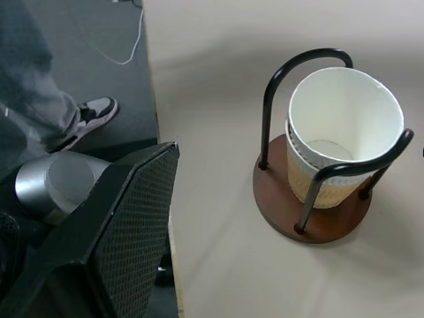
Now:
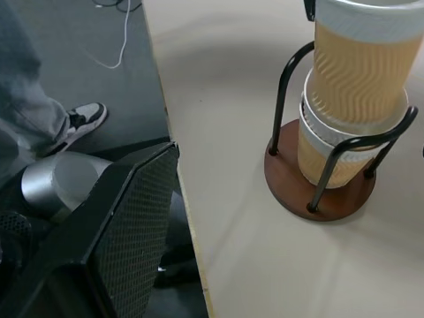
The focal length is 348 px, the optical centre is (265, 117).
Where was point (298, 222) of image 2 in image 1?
[284, 242]
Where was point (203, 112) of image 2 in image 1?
[195, 120]
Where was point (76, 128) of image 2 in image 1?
[86, 122]
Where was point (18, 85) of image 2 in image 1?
[29, 77]
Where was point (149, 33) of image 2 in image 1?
[147, 34]
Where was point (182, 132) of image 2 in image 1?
[171, 140]
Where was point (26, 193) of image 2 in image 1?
[19, 193]
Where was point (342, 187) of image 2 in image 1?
[333, 208]
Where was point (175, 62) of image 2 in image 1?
[170, 66]
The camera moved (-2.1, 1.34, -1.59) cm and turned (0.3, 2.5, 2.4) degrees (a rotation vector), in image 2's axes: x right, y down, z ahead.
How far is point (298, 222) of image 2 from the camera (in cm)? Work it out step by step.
In image 1: (284, 242)
Lens distortion: small
With the camera's turn undone = (284, 242) rotated by (-0.3, -2.5, -2.4) degrees = (274, 243)
Disparity in x = 274 - 298 = -24 px
Pixels from centre = 274 - 265 = 9 px
Depth = (focal length * move right - pixels from centre * move ahead) / disparity = (348 * (-2.1) - 9 * (-1.59)) / (-24) = (-730.8 - (-14.31)) / (-24) = -716.49 / (-24) = 29.9 cm
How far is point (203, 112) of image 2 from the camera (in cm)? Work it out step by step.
In image 1: (195, 120)
Lens distortion: small
With the camera's turn undone = (195, 120) rotated by (-0.3, -2.5, -2.4) degrees = (179, 125)
Disparity in x = 179 - 203 = -24 px
Pixels from centre = 179 - 265 = -86 px
Depth = (focal length * move right - pixels from centre * move ahead) / disparity = (348 * (-2.1) - (-86) * (-1.59)) / (-24) = (-730.8 - 136.74) / (-24) = -867.54 / (-24) = 36.1 cm
